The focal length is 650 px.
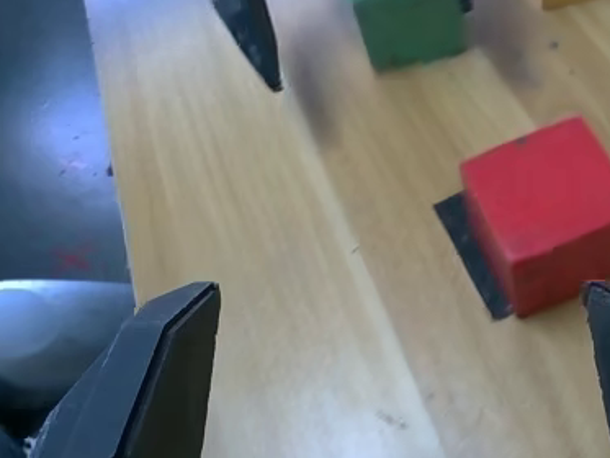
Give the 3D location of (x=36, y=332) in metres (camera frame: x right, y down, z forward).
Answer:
(-0.197, 0.077, 0.474)

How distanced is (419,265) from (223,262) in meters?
0.081

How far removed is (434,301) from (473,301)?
0.55 inches

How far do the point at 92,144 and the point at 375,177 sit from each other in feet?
5.004

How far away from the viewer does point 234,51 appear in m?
0.338

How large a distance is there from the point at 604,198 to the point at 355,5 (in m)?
0.135

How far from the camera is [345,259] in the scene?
249 mm

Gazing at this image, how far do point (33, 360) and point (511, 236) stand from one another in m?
0.395

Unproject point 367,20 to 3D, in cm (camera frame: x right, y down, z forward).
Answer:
(2.6, -8.7, 27.4)

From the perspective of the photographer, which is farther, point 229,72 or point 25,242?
point 25,242

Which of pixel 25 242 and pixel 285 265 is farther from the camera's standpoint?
pixel 25 242

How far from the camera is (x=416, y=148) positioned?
267 mm

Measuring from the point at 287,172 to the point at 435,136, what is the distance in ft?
0.214

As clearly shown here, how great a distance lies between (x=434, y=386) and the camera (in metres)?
0.209

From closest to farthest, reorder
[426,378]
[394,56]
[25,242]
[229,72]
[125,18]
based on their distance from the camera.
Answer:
1. [426,378]
2. [394,56]
3. [229,72]
4. [125,18]
5. [25,242]

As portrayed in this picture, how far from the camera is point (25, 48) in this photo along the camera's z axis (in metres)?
2.026

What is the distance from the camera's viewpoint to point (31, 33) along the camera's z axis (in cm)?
206.5

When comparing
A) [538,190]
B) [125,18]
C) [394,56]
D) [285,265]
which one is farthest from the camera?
[125,18]

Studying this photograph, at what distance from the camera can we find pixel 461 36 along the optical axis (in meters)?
0.282

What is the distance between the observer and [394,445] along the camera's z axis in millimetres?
202

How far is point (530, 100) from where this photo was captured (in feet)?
0.859

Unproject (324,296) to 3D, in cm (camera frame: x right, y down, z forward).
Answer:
(0.8, 2.6, 24.2)

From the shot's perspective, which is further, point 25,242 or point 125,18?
point 25,242
